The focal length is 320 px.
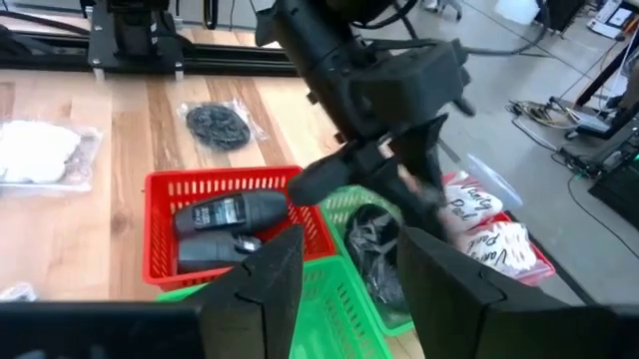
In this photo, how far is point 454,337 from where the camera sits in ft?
0.23

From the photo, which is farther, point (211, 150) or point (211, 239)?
point (211, 150)

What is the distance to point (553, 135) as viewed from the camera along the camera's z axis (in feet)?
9.46

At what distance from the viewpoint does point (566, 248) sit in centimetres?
185.4

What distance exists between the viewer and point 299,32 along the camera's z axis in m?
0.23

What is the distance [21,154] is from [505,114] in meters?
3.37

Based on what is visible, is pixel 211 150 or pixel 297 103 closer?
pixel 211 150

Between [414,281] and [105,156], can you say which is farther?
[105,156]

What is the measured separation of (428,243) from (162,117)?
43.8 centimetres

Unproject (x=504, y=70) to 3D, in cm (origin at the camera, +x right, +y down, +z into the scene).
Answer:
(217.2, -130.8, 379.2)

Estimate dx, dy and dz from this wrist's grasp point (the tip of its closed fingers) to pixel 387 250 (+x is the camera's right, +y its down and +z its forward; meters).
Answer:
(0.054, 0.048, 0.201)

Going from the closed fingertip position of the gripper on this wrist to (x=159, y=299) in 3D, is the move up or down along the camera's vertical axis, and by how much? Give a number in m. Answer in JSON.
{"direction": "down", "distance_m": 0.065}

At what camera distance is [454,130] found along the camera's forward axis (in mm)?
2504

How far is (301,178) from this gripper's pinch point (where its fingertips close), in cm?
12.5

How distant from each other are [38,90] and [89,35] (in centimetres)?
15.5

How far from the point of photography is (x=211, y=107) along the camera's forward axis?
1.551 feet

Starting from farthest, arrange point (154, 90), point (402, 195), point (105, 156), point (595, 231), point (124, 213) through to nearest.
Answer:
1. point (595, 231)
2. point (154, 90)
3. point (105, 156)
4. point (124, 213)
5. point (402, 195)

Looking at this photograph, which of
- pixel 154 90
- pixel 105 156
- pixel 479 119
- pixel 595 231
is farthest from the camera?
pixel 479 119

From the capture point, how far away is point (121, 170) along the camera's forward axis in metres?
0.36

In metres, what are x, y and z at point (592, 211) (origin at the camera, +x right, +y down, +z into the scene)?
(1.849, 0.210, 2.181)

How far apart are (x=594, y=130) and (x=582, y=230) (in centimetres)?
135.3

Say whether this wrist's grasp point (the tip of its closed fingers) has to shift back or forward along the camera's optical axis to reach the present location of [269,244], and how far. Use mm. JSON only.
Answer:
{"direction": "back", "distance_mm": 22}

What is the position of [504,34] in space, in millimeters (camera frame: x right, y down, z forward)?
(2679, -2136, 4670)

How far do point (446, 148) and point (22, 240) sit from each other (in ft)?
7.63

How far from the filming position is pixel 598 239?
6.503 feet

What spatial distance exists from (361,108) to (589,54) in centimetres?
574.4

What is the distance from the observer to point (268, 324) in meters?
0.06
